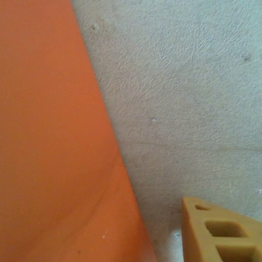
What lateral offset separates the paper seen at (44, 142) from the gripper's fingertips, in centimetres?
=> left by 3.8
